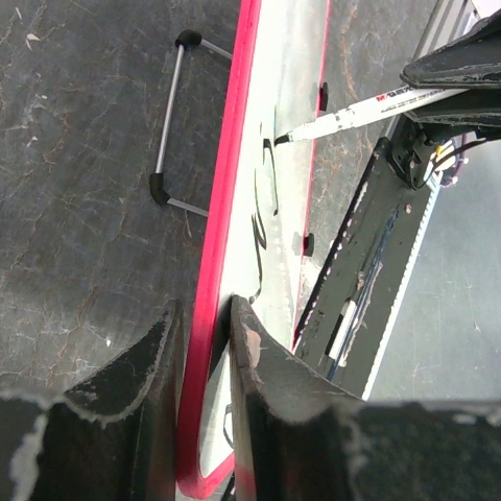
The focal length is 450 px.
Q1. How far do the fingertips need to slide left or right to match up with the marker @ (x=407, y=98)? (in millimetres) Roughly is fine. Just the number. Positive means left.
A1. -85

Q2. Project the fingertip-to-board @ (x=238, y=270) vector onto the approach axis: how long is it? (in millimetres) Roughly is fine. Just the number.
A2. 8

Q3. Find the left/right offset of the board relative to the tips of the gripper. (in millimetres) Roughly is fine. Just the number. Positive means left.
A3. -11

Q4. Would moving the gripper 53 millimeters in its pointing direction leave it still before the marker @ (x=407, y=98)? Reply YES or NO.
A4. YES

